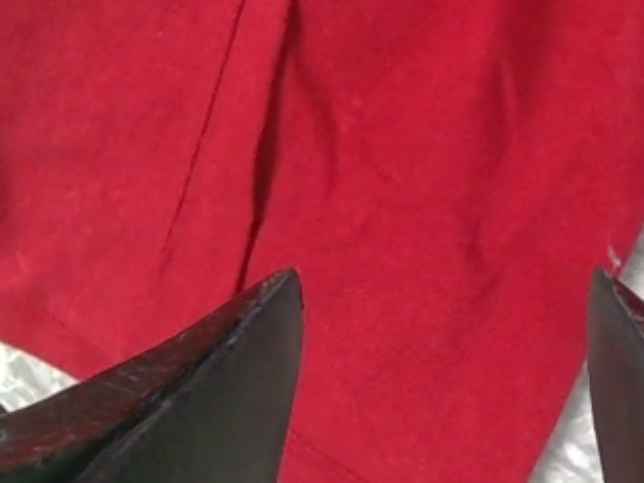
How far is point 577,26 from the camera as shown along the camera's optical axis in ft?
0.656

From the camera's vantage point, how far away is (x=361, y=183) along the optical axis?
0.816 feet

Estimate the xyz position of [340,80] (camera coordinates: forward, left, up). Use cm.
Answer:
(24.0, -0.6, 4.7)

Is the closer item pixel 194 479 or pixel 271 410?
pixel 194 479

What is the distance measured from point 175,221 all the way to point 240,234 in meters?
0.031

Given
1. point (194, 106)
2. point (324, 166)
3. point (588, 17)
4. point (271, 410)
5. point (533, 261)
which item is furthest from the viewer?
point (194, 106)

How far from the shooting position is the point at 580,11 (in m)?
0.198

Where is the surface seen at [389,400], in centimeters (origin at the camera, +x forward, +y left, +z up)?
(27.4, -2.2, -5.2)

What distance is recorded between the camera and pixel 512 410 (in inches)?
9.83

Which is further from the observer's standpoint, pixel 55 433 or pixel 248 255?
pixel 248 255

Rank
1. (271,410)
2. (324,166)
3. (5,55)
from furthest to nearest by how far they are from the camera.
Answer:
(5,55)
(324,166)
(271,410)

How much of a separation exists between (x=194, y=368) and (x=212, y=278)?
190mm

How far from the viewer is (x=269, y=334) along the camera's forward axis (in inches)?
5.17

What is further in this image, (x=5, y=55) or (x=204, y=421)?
(x=5, y=55)

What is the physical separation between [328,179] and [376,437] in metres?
0.090

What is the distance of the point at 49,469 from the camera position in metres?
0.071

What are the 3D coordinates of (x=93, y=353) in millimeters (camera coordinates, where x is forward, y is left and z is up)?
(344, 87, -43)

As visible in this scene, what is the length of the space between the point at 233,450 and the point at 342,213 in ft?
0.484

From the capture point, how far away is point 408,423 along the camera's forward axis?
0.273 metres

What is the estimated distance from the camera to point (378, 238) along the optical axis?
0.252 metres

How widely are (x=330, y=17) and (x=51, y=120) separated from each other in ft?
0.416

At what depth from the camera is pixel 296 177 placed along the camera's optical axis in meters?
0.260

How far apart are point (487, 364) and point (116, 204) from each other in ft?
0.475
